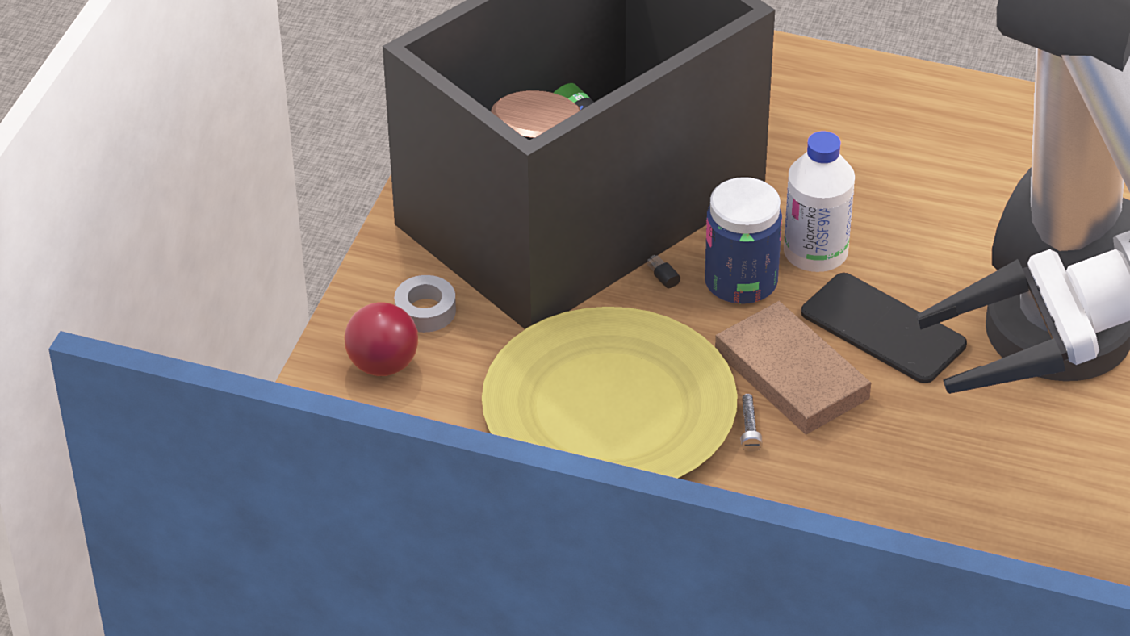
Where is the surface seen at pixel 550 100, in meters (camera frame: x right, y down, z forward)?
(-0.014, -0.200, 2.574)

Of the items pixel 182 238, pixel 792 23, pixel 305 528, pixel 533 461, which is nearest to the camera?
pixel 533 461

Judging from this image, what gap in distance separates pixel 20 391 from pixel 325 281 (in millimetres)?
1071

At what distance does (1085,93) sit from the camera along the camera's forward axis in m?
2.231

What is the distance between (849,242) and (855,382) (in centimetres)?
20.8

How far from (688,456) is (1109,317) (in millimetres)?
413

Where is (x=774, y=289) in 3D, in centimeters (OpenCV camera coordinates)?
(19.5, -2.7, 260.6)

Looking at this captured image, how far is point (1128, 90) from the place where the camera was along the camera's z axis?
7.225 feet

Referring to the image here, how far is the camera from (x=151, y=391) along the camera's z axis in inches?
80.89

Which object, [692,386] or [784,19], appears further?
[784,19]

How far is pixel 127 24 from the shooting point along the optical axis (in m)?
2.720

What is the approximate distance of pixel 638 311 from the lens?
2.574 metres

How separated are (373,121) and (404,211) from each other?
1304 millimetres

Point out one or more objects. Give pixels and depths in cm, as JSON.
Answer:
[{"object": "plate", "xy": [613, 389], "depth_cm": 252.0}]

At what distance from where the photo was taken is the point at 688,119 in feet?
8.400

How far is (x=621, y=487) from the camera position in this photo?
1960 millimetres

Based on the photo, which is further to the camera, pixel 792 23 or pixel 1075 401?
pixel 792 23

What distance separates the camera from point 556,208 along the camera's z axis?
2.494 metres
